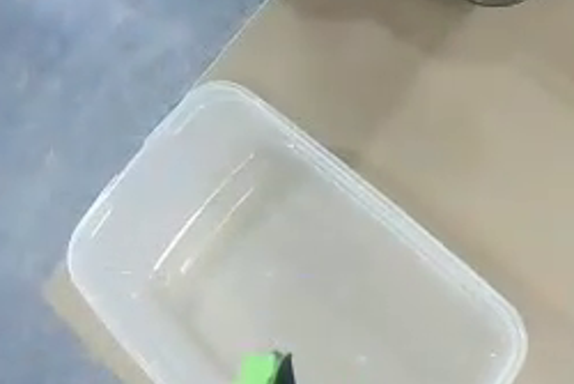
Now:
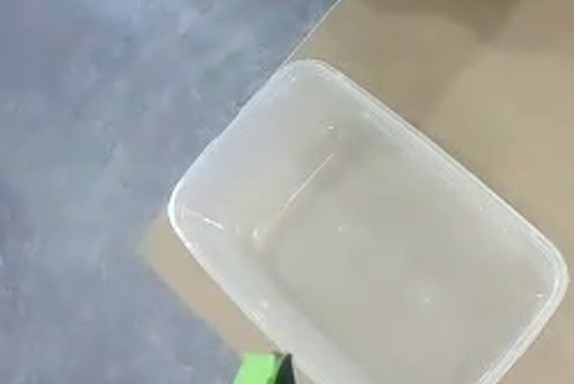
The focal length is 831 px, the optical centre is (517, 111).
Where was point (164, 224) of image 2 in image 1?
[64, 271]
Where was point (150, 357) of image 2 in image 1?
[87, 377]
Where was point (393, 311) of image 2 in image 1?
[329, 369]
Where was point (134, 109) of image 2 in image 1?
[66, 111]
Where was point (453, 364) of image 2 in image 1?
out of view
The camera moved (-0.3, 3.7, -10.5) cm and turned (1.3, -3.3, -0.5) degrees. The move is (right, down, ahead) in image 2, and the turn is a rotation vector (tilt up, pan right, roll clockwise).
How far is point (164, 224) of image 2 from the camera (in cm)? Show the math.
In image 1: (64, 271)
Lens distortion: too large to triangulate
Depth by eye ~ 79.9 cm
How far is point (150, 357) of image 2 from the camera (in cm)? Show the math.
In image 1: (87, 377)
Lens distortion: too large to triangulate
Depth by eye ~ 159.6 cm
